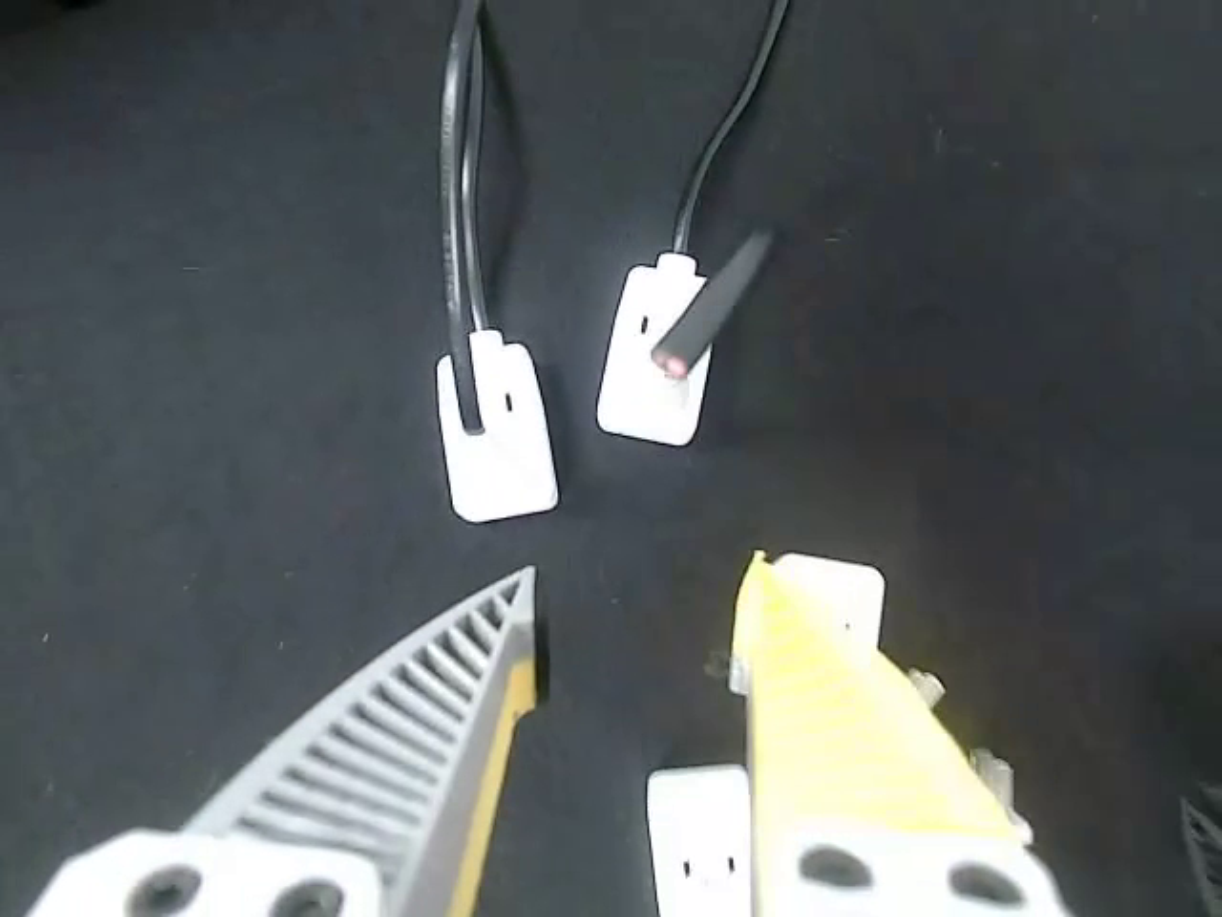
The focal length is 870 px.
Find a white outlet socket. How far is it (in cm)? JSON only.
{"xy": [501, 430], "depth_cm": 24.2}
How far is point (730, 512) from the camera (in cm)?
26.3
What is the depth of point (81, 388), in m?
0.271
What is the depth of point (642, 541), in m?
0.263
